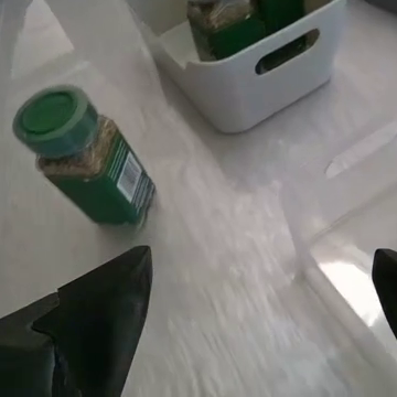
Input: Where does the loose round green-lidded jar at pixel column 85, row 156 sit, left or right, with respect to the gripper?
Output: Left.
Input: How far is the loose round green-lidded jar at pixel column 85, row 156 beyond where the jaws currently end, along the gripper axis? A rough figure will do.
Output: 11cm.
